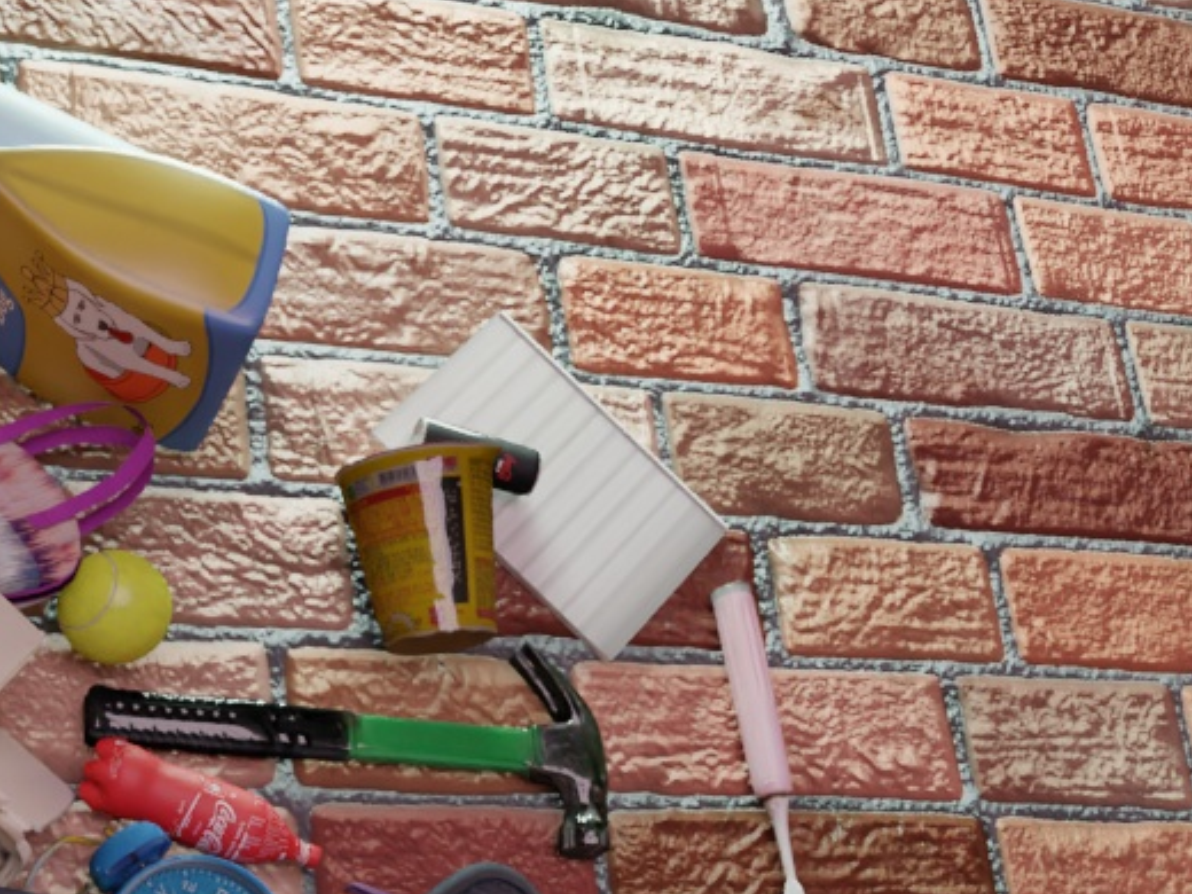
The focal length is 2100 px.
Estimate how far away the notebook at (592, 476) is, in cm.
136.2
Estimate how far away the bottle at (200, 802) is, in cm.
118.1
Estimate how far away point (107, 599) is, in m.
1.163
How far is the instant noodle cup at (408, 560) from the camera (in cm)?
126.8
